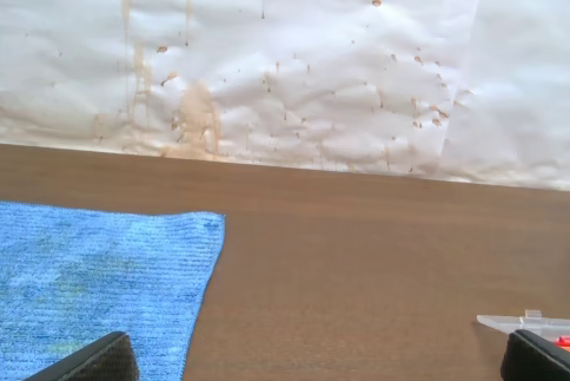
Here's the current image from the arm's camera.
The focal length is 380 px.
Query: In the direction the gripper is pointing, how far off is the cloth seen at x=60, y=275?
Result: The cloth seen at x=60, y=275: 19.6 cm.
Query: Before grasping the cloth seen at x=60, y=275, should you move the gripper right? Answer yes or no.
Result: No
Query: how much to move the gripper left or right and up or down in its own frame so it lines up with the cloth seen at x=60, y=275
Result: The gripper should go 23.9 cm to the left and 12.9 cm down.
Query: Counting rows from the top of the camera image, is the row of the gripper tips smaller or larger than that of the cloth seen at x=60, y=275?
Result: The row number is larger for the gripper tips.
